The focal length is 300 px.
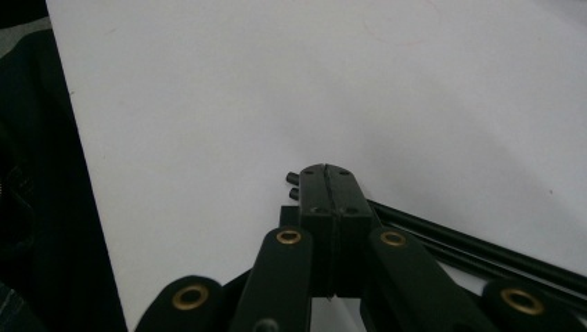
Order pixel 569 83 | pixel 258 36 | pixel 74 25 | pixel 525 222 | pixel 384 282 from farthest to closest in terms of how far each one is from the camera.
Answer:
1. pixel 74 25
2. pixel 258 36
3. pixel 569 83
4. pixel 525 222
5. pixel 384 282

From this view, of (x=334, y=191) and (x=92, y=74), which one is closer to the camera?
(x=334, y=191)

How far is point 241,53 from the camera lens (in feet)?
0.51

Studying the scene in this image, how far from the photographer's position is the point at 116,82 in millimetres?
155

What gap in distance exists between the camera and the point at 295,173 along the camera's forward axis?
12.0 cm

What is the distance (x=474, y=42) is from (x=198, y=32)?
0.14 metres

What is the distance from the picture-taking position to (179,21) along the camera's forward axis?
0.562ft

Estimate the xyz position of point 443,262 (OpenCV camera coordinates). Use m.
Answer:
(0.043, 0.027, 0.084)

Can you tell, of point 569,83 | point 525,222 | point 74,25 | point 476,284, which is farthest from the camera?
point 74,25

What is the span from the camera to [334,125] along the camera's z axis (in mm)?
128

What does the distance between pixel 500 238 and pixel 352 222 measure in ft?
0.21

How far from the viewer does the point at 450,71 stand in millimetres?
134

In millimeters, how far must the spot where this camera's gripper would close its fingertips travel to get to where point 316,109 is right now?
39

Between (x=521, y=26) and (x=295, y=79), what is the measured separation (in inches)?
4.29

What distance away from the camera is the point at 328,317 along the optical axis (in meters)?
0.08

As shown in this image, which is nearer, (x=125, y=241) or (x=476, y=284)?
(x=476, y=284)

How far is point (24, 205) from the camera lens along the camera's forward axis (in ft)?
0.67

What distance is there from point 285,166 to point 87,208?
0.17 metres

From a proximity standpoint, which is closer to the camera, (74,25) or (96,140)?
(96,140)

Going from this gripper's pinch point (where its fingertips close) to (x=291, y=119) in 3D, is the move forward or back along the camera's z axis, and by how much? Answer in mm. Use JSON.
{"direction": "forward", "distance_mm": 20}

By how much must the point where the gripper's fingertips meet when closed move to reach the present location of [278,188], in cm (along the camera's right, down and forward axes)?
(-1.4, 0.0, 0.6)

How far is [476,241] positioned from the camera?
0.08 meters

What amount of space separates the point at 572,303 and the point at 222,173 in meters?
0.12

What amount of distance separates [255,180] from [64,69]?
0.13m

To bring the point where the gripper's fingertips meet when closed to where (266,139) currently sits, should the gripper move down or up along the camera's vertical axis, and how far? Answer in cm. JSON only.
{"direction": "up", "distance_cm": 2.0}

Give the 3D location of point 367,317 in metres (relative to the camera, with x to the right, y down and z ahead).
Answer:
(0.018, 0.037, 0.073)

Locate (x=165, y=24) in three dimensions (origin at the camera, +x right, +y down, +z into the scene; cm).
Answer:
(-7.3, -8.2, 17.2)
